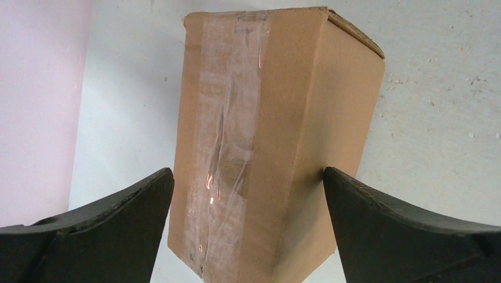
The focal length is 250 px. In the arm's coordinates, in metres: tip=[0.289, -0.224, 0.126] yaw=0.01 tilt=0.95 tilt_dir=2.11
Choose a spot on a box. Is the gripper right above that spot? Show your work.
Box: pixel (284, 69)
Where the gripper would land: (248, 172)
Gap right in the image ≈ 0.031 m
Gap up in the image ≈ 0.054 m
Image right, in the arm's axes = (cos(yaw), sin(yaw)) = (cos(0.01), sin(0.01)) = (1.000, 0.010)
Image up, in the arm's axes = (-sin(yaw), cos(yaw)) = (-0.010, 1.000)
Move = gap right * image right + gap up * image up = 0.031 * (1.000, 0.010) + 0.054 * (-0.010, 1.000) = (0.030, 0.054) m
New position = tip + move = (0.289, -0.224) + (0.030, 0.054) = (0.319, -0.170) m
Length of the move = sqrt(0.030^2 + 0.054^2) = 0.062 m
Lined up (within 0.02 m)? 0.062 >= 0.02, so no
